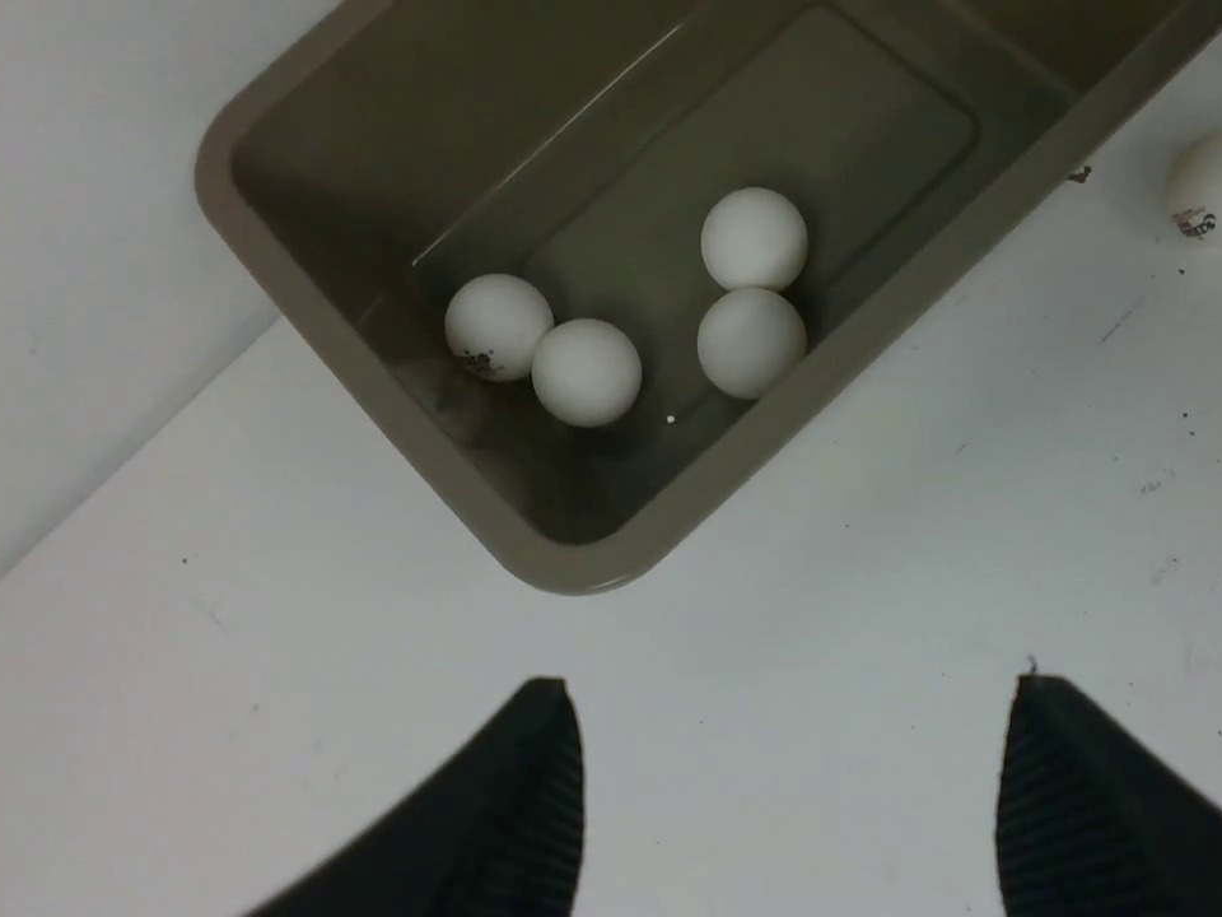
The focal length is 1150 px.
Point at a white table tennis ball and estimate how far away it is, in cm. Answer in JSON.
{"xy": [755, 237], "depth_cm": 41.4}
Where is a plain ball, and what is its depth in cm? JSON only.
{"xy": [586, 364], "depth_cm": 40.9}
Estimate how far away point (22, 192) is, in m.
0.35
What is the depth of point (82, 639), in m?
0.46
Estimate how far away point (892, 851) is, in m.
0.38
